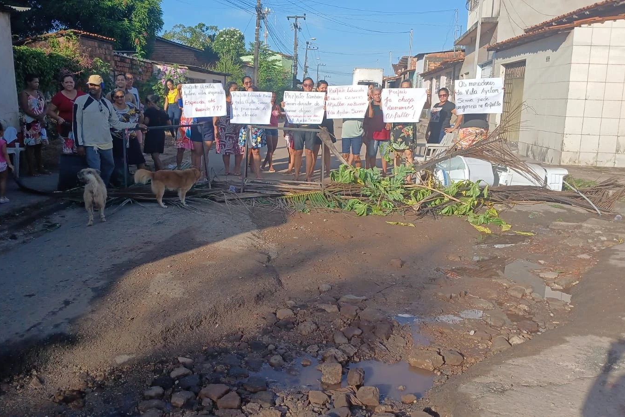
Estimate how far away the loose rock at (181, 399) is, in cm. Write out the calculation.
Edges: (171, 405), (191, 391)
Physical size ≈ 13.7 cm
Size in pixels = √((191 − 171)² + (405 − 391)²) = 24 px
Focal length ≈ 550 px
Depth = focal length × physical size / size in pixels = 550 × 13.7 / 24 = 314.0 cm
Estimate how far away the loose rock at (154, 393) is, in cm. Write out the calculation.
Edges: (143, 392), (164, 392)
Physical size ≈ 12.2 cm
Size in pixels = 164 − 143 = 21 px
Depth = focal length × physical size / size in pixels = 550 × 12.2 / 21 = 319.5 cm
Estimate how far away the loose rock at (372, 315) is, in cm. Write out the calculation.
Edges: (358, 313), (386, 317)
Physical size ≈ 21.7 cm
Size in pixels = √((386 − 358)² + (317 − 313)²) = 28 px
Depth = focal length × physical size / size in pixels = 550 × 21.7 / 28 = 426.2 cm
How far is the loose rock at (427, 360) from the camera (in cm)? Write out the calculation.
Edges: (408, 356), (443, 362)
Physical size ≈ 24.3 cm
Size in pixels = √((443 − 408)² + (362 − 356)²) = 36 px
Depth = focal length × physical size / size in pixels = 550 × 24.3 / 36 = 371.2 cm
